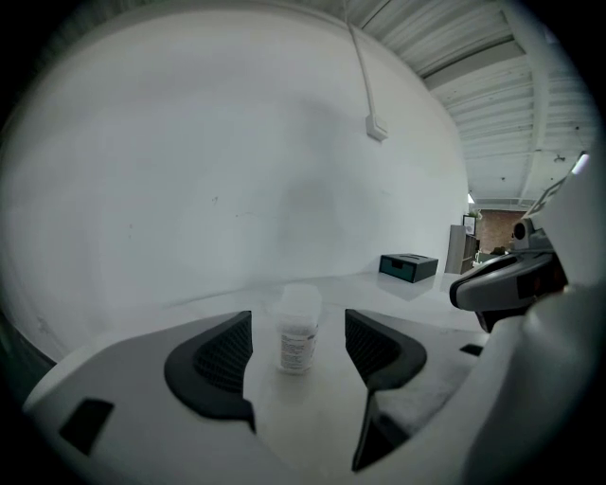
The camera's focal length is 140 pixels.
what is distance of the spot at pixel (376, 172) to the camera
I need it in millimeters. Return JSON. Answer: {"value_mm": 487}
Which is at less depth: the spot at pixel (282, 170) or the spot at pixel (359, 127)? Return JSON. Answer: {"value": "spot at pixel (282, 170)"}
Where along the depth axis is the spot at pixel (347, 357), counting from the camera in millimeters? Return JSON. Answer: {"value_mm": 150}
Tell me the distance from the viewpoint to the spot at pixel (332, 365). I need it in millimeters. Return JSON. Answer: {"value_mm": 139}
